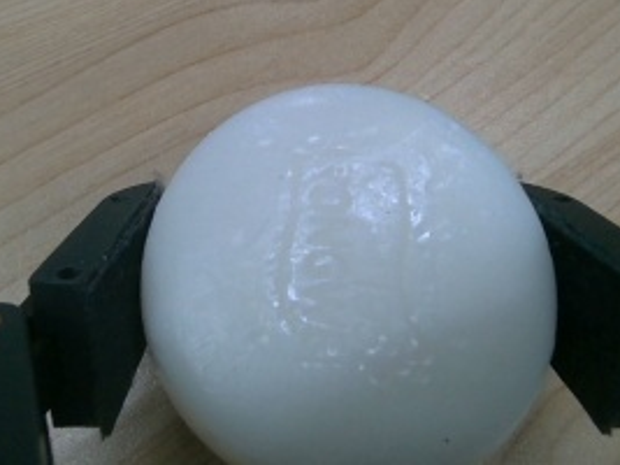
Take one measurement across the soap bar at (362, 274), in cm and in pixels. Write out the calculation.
Real span ≈ 5.9 cm
Edges: (142, 274), (551, 274)
Span in pixels = 551 - 142 = 409 px
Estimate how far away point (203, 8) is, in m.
0.136
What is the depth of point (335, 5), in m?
0.136
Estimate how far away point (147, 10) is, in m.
0.135
